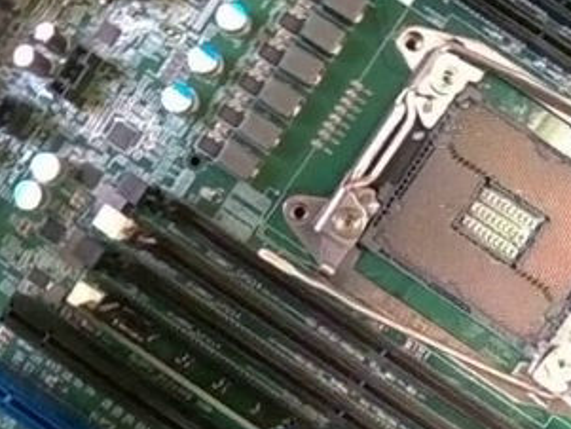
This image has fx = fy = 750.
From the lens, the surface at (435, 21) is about 20.9cm away.
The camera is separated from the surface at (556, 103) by 20.7cm.
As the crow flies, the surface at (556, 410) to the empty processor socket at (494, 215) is 5.6cm.
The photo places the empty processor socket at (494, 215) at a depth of 20.7cm.
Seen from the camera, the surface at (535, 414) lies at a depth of 20.6cm.
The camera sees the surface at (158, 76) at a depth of 21.1cm.
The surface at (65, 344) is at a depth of 20.1cm.
